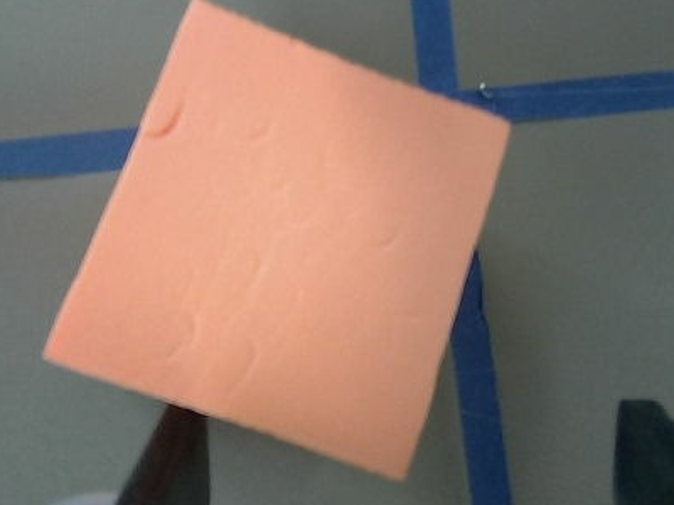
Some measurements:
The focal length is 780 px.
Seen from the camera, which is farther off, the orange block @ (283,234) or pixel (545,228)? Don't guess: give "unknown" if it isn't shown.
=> It's pixel (545,228).
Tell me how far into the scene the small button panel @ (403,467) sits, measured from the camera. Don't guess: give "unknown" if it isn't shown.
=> unknown
